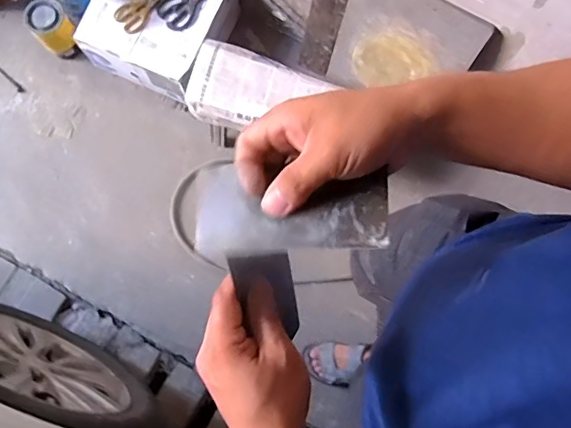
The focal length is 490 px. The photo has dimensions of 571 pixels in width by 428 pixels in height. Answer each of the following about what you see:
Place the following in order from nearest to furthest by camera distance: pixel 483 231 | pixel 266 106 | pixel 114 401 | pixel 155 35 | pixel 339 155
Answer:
1. pixel 339 155
2. pixel 483 231
3. pixel 114 401
4. pixel 266 106
5. pixel 155 35

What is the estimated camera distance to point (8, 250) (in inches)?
54.41

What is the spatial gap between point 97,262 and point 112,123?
40.6cm

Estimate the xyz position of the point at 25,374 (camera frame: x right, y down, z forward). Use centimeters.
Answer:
(-50.1, 31.0, 95.4)

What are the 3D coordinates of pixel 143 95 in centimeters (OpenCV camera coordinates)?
(-41.7, -34.8, 144.9)

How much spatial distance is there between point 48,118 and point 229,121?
612 millimetres

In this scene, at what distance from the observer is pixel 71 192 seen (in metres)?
1.406

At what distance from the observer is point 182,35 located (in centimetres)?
129.9

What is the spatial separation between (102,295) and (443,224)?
1.037 m

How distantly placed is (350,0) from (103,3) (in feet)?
2.202

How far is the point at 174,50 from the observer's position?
1293mm

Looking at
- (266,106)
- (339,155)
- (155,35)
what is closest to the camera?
(339,155)

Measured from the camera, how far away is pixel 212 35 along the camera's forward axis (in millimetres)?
1308

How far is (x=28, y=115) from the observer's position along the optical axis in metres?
1.449

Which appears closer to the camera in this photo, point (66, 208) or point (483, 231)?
point (483, 231)

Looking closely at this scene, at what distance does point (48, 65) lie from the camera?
1477 mm

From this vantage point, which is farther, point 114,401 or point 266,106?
point 266,106

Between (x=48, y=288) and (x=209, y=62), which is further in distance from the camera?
(x=48, y=288)

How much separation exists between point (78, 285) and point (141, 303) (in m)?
0.185

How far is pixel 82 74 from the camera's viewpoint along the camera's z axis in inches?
57.79

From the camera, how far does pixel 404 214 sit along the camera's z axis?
0.759m

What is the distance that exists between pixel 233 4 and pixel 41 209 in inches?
30.84

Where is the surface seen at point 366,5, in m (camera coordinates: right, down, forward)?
(0.183, -0.473, 1.117)
